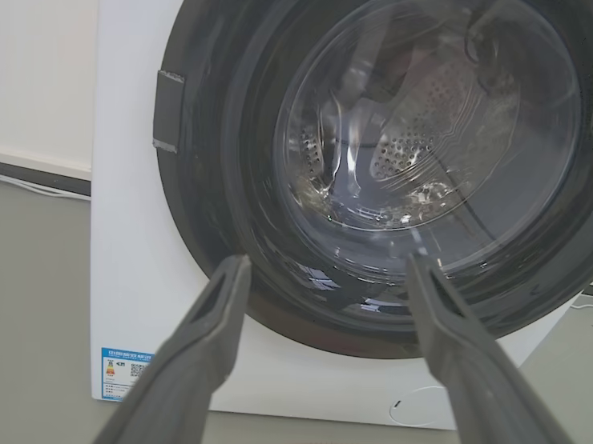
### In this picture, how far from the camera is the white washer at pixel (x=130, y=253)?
Roughly 16.0 inches from the viewpoint.

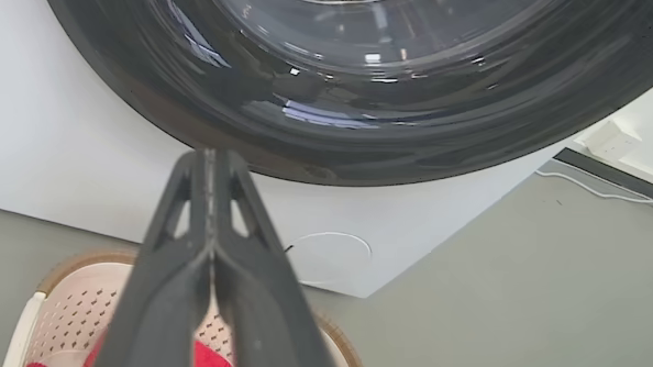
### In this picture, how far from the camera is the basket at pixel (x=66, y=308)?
Roughly 15.9 inches from the viewpoint.

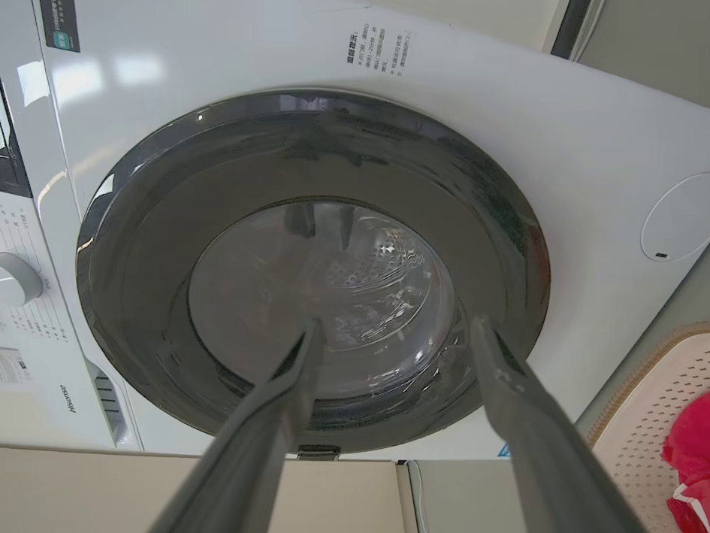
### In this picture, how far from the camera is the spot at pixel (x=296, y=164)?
Roughly 10.2 inches from the viewpoint.

